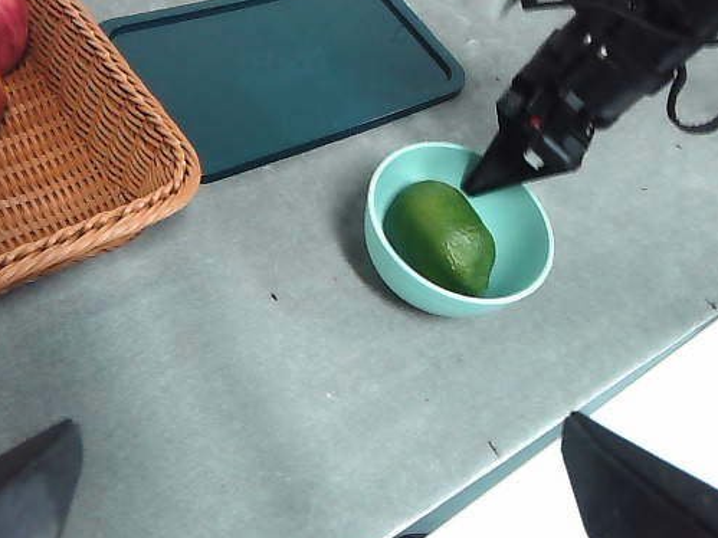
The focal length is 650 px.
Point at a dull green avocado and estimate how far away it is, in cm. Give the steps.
Pixel: (441, 236)
Edges: (399, 194), (488, 283)
Size in pixels = √((488 - 399)² + (283 - 194)²) = 126 px
Real size ≈ 8.1 cm
Depth = focal length · real size / size in pixels = 650 · 8.1 / 126 = 41.8 cm
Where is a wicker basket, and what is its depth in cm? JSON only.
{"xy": [69, 176], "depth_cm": 41.3}
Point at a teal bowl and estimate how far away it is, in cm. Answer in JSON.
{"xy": [527, 269], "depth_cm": 40.8}
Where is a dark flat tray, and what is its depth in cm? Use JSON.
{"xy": [287, 68], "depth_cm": 51.7}
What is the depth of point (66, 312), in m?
0.375
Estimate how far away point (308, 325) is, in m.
0.402
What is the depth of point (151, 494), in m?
0.333
